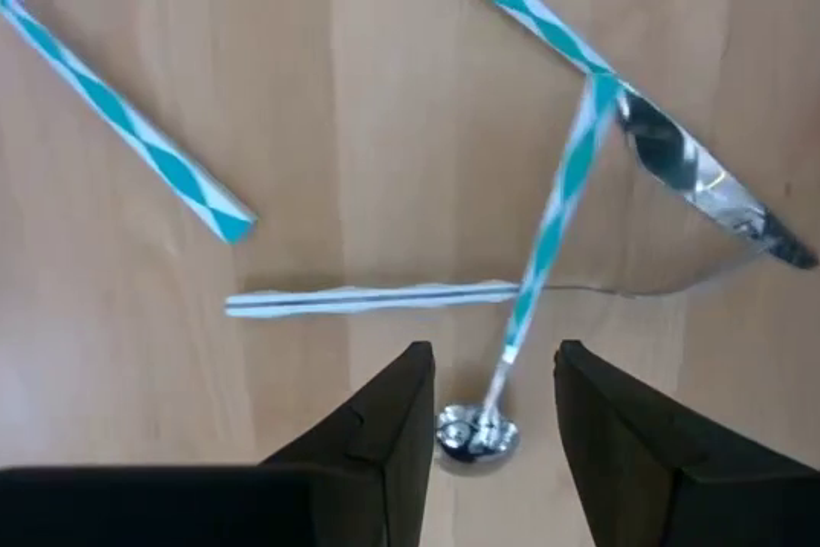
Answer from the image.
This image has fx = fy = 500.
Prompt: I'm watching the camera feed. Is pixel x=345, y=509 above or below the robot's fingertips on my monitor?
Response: below

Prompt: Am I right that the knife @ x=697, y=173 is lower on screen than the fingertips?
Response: no

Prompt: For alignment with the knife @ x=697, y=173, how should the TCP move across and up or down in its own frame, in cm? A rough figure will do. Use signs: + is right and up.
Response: [8, 3]

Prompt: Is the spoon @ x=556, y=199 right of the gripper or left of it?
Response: right

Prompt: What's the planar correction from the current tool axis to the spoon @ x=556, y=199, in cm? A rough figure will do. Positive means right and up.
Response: [3, 2]

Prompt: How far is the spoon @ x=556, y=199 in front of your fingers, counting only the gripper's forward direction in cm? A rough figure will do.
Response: 7

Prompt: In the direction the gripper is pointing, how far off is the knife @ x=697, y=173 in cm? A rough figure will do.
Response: 9

